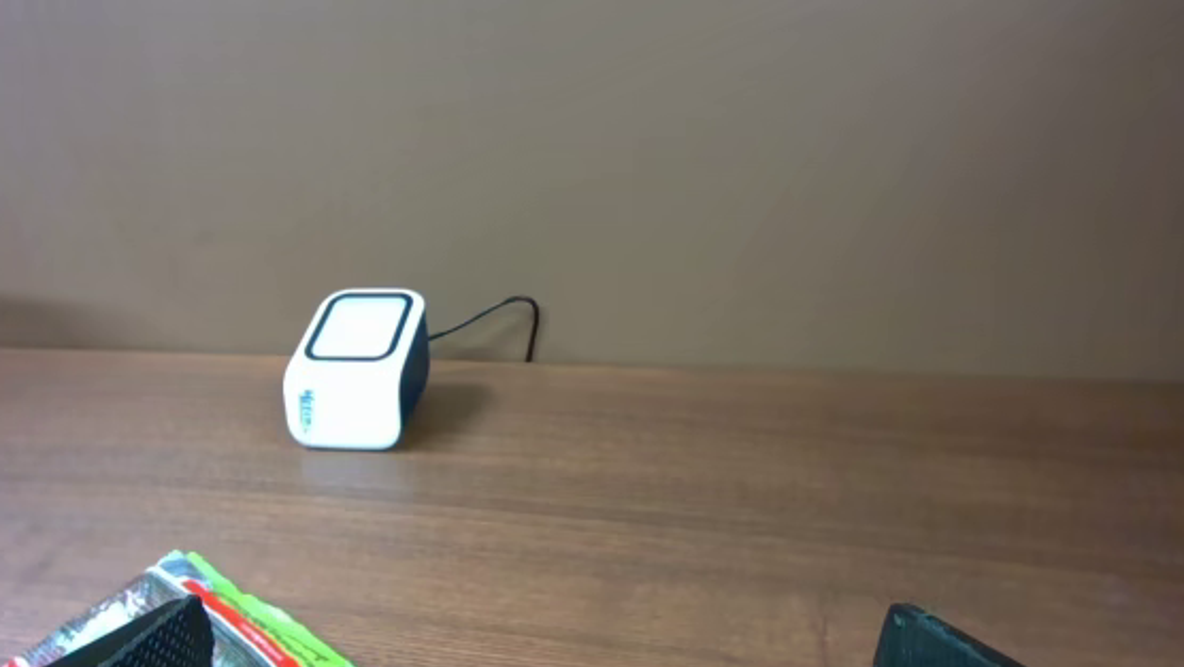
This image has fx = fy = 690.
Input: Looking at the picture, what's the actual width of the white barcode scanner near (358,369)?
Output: 0.105 meters.
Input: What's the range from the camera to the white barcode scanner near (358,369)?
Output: 0.497 meters.
